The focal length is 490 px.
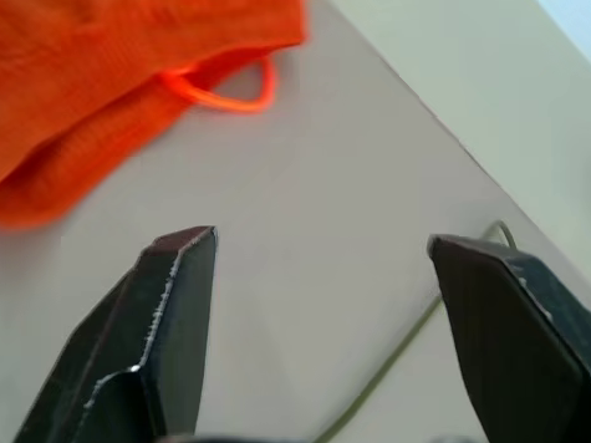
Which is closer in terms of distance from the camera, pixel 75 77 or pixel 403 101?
pixel 75 77

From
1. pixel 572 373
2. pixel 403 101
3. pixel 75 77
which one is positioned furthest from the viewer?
pixel 403 101

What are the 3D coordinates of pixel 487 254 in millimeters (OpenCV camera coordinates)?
(31, 5, 80)

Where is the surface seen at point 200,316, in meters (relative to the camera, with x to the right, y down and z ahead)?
(-0.016, 0.016, 0.084)

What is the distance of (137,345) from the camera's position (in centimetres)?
6.1

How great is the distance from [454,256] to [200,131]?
0.14m

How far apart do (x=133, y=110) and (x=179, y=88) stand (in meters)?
0.02

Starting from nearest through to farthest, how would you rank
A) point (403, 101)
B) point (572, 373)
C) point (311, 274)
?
point (572, 373) < point (311, 274) < point (403, 101)

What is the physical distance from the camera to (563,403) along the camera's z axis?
6.2 cm

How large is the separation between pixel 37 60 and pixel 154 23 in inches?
1.63

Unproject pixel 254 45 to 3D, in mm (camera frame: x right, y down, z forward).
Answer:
(-16, -70, 192)

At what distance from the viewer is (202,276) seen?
0.279 feet

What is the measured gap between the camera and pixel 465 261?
0.09 m

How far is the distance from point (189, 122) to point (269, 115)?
4.0 centimetres

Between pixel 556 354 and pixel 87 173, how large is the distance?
0.15m

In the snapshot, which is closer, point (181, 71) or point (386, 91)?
point (181, 71)

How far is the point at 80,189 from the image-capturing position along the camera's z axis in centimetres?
16.7

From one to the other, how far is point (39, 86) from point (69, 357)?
112mm

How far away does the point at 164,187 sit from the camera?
0.19m

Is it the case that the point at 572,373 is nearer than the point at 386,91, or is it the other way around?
the point at 572,373

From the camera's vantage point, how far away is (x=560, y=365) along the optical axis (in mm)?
62

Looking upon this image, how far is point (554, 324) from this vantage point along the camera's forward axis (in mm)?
64

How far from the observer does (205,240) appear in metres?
0.09
